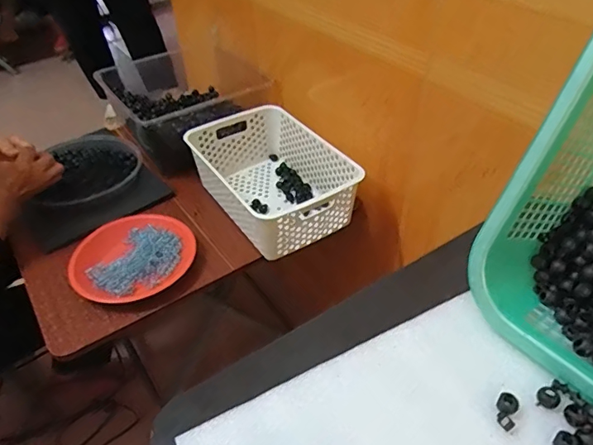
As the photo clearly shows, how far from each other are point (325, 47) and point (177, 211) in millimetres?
435

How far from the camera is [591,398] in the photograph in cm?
35.8

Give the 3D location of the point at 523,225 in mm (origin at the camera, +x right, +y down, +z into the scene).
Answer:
(197, 2, 409)

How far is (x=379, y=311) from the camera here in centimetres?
42.4

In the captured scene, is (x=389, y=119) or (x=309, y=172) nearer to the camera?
(x=389, y=119)

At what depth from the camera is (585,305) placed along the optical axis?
0.400 metres

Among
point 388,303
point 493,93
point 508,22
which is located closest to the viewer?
point 388,303

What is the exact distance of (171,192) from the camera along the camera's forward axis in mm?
943

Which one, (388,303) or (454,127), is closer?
(388,303)

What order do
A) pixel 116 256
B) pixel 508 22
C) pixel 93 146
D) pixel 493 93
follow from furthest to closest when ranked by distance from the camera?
pixel 93 146 > pixel 116 256 > pixel 493 93 > pixel 508 22

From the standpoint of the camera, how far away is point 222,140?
0.953 m

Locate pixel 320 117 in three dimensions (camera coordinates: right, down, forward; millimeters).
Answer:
(51, -223, 1005)

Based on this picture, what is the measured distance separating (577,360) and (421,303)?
5.09 inches

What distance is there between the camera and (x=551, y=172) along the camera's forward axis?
384 millimetres

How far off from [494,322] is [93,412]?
3.231 ft

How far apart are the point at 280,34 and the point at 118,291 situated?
609 millimetres

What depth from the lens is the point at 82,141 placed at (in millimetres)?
1046

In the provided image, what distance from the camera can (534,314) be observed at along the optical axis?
1.337ft

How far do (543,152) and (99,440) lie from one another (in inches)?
45.16

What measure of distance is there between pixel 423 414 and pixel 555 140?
234 millimetres

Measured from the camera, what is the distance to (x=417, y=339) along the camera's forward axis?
0.406 m

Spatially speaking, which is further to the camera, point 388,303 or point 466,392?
point 388,303

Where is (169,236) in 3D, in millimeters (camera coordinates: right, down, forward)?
(-219, 25, 816)
